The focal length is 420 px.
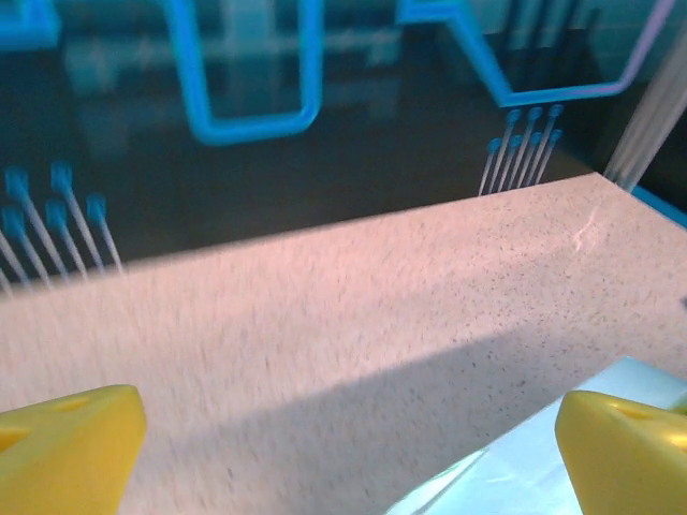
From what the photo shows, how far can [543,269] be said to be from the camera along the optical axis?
519 mm

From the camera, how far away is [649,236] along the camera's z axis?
0.582m

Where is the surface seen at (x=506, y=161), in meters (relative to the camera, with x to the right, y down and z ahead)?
(0.238, -0.140, 0.609)

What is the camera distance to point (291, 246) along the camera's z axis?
1.732 ft

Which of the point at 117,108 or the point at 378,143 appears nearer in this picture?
the point at 117,108

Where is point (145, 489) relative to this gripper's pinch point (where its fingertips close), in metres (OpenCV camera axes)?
(-0.151, 0.142, 0.219)

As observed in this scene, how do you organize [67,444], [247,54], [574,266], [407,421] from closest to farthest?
[67,444], [407,421], [247,54], [574,266]

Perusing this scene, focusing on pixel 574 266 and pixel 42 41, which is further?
pixel 574 266

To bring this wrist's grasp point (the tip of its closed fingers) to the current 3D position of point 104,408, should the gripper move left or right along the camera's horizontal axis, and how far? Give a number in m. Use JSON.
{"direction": "left", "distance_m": 0.048}

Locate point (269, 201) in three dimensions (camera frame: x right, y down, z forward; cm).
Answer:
(-8.8, -6.7, 50.2)

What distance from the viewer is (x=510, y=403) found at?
381mm

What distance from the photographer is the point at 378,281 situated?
490mm

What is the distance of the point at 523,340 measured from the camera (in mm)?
436

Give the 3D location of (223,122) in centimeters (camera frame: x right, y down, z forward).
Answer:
(-12.1, -13.6, 42.3)

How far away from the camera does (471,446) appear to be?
1.148 feet

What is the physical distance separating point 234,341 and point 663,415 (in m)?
0.384

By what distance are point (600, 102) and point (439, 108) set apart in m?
0.277

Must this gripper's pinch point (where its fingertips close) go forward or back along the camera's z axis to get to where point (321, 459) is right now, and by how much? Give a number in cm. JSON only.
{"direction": "forward", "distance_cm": 24.3}

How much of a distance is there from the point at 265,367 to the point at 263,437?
6.8 cm

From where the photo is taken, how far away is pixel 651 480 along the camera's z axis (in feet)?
0.216

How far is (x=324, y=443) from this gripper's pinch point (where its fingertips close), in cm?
28.1

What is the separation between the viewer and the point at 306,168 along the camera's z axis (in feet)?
1.617

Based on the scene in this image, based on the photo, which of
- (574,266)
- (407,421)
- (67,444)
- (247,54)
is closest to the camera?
(67,444)

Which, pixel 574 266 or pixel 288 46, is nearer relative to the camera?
pixel 288 46

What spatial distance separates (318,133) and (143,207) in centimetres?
20.7

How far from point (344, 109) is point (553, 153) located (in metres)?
0.366

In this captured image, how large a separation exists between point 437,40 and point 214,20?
0.771 feet
